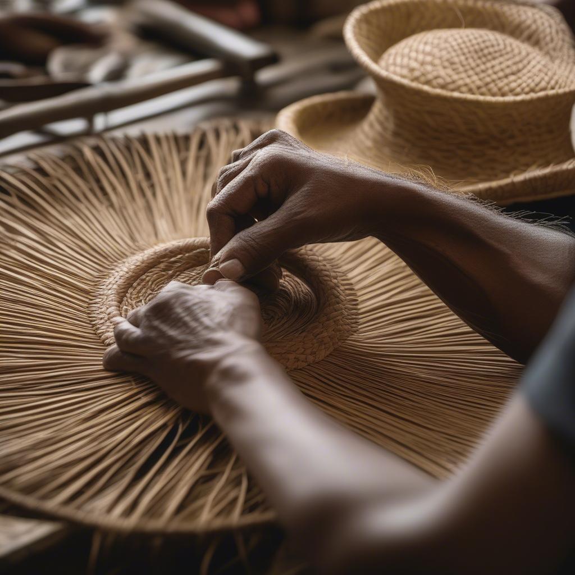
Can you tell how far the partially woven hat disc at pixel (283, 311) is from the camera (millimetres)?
971 millimetres

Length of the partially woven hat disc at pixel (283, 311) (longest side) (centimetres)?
25.0 centimetres

